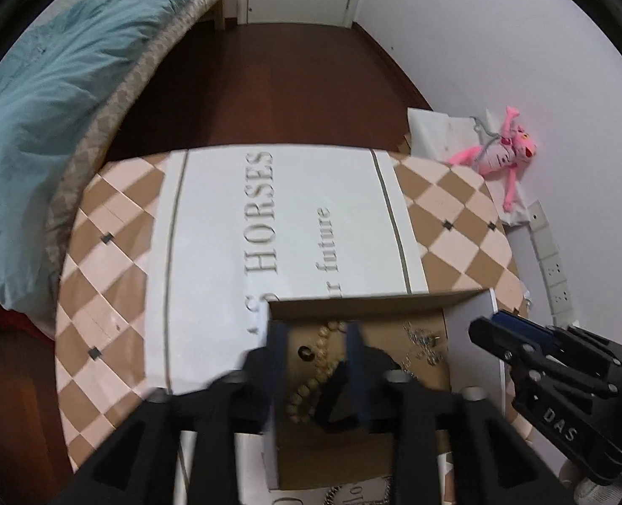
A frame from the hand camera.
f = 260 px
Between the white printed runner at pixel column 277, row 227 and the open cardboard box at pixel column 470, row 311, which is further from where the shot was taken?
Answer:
the white printed runner
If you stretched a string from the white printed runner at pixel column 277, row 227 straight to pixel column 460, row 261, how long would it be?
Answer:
205 millimeters
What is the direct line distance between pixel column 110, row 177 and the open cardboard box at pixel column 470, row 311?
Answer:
417 millimeters
